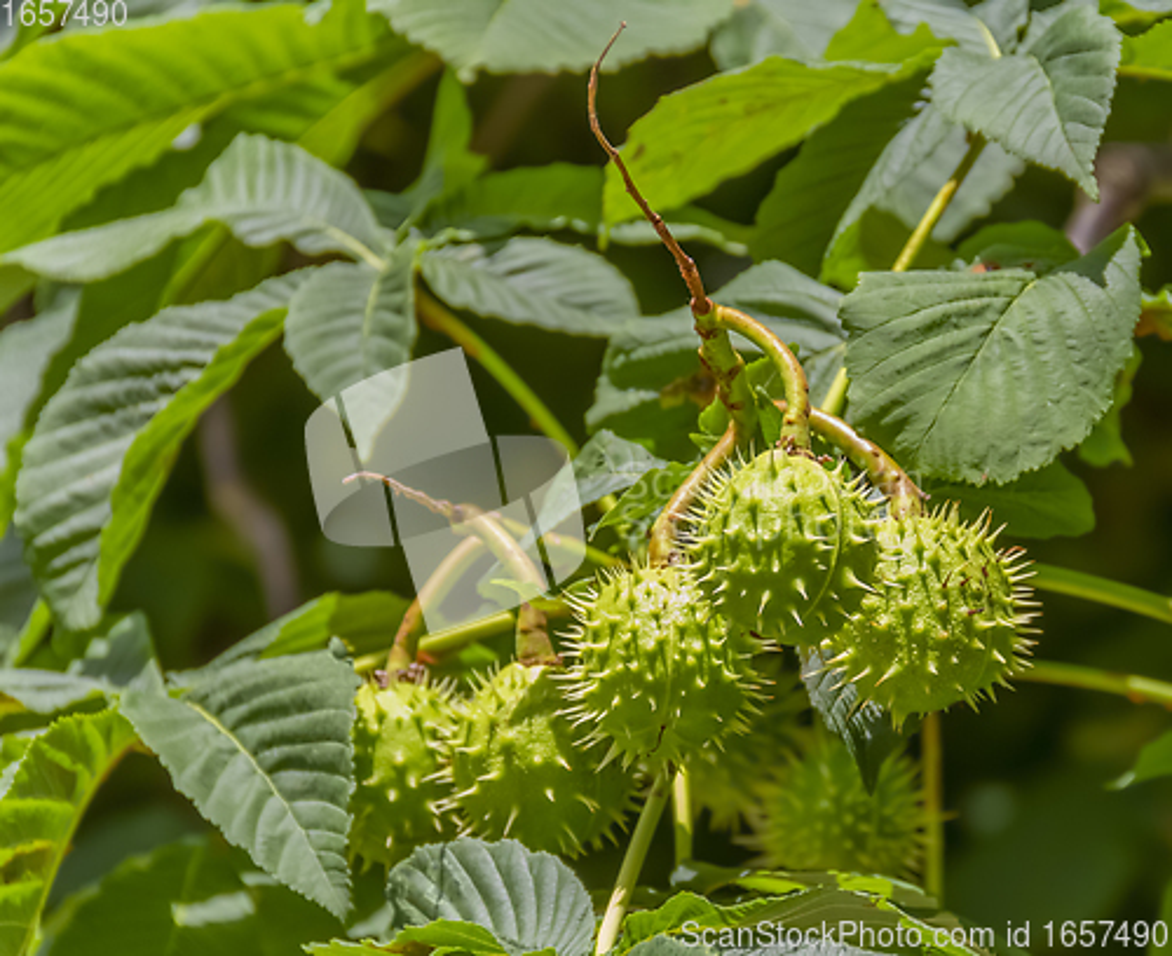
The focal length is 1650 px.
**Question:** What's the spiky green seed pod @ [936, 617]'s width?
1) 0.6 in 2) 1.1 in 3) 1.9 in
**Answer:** 3) 1.9 in

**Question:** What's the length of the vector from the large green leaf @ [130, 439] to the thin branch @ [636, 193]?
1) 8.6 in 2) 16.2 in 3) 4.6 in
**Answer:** 1) 8.6 in

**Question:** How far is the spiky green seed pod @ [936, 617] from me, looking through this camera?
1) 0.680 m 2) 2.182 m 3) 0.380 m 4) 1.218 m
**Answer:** 3) 0.380 m

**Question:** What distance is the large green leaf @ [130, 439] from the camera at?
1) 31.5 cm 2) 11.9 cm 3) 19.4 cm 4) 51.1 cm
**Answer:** 4) 51.1 cm

